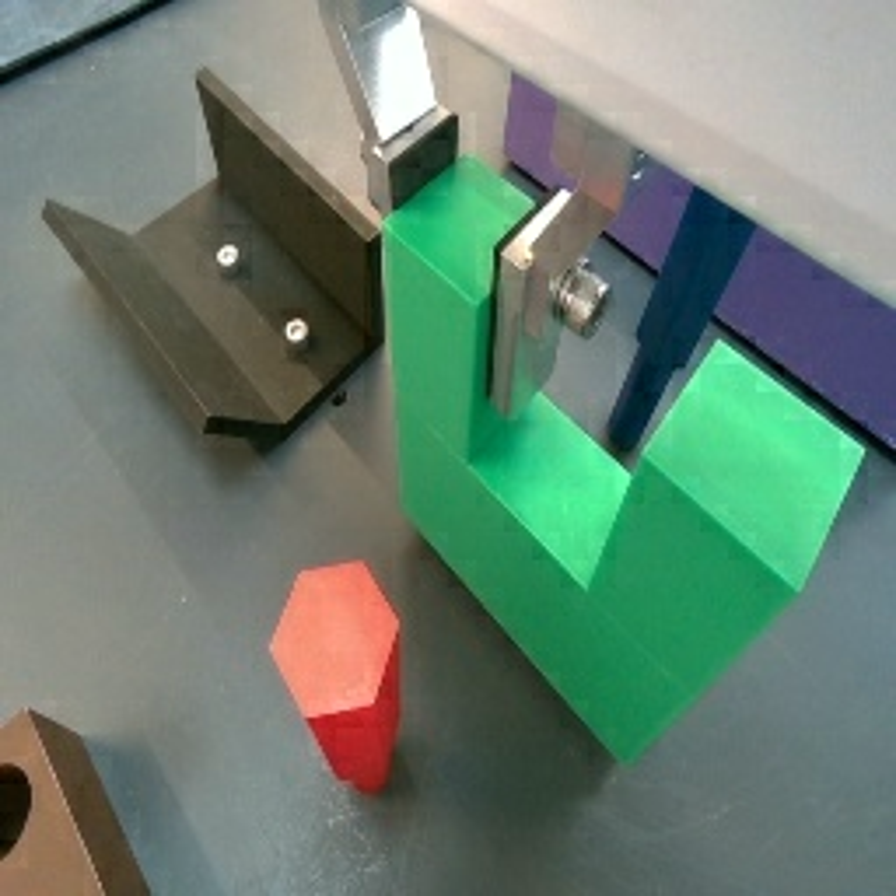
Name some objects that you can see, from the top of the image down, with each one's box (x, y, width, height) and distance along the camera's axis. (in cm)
black metal bracket: [42, 70, 340, 368], 25.2 cm
purple panel: [504, 77, 392, 371], 22.9 cm
red hexagonal block: [270, 560, 129, 231], 9.5 cm
brown block with hole: [0, 710, 150, 186], 14.2 cm

